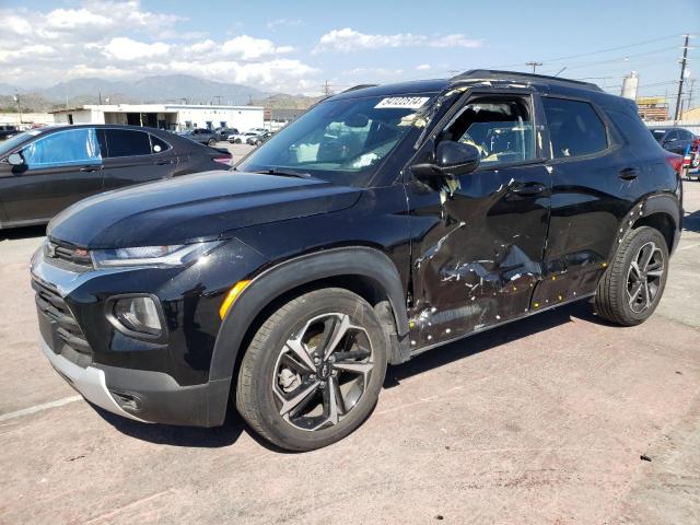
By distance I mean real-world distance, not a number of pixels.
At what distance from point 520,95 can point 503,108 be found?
6.5 inches

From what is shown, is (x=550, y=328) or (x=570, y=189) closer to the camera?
(x=570, y=189)

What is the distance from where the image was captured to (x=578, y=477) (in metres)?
2.66

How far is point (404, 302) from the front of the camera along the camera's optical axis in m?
3.02

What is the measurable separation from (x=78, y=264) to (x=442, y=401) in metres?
2.18

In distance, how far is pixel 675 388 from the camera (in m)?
3.60

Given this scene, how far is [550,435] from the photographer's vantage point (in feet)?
9.89

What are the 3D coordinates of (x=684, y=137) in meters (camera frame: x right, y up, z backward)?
(12.17, 4.56, -20.03)

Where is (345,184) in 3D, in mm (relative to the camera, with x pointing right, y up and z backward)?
(-27, 426, -2994)

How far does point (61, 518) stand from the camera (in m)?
2.37

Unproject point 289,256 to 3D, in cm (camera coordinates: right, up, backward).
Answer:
(-28, 3, -254)

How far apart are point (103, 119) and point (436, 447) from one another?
73.1 metres

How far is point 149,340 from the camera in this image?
2357 mm

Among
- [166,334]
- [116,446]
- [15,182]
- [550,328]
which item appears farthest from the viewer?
[15,182]

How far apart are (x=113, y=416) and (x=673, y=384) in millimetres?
3567

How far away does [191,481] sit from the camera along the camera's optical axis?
8.59 ft

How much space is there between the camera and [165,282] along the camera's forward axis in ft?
7.61

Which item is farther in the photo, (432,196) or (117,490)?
(432,196)

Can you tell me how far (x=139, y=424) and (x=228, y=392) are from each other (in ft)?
3.14

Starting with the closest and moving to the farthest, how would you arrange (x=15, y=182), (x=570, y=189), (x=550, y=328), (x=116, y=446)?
(x=116, y=446), (x=570, y=189), (x=550, y=328), (x=15, y=182)

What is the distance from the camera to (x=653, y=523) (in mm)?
2340

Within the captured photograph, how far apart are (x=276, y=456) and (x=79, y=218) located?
1588mm
